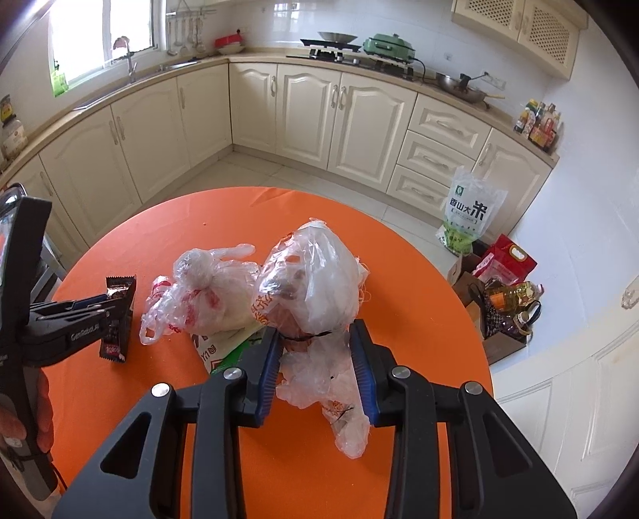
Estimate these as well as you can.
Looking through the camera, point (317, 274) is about 0.11 metres away.
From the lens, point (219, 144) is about 1.62 metres away.
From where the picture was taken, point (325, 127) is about 1.33 metres away.
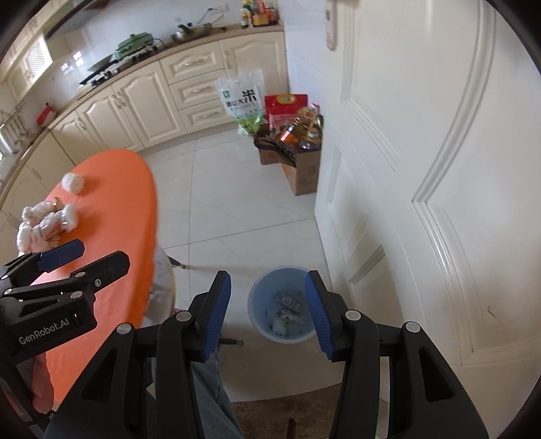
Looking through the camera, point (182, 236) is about 1.09 metres away.
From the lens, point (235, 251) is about 1.01 metres away.
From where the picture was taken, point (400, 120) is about 0.24 metres away.
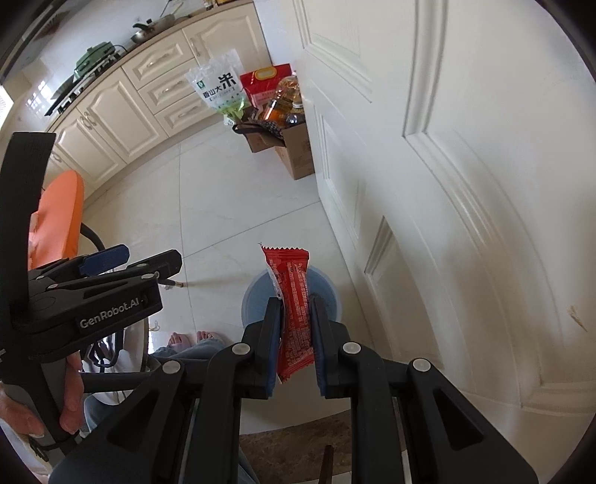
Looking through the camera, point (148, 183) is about 1.29 metres away.
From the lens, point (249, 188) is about 1.08 metres away.
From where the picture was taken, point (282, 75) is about 0.86 metres away.
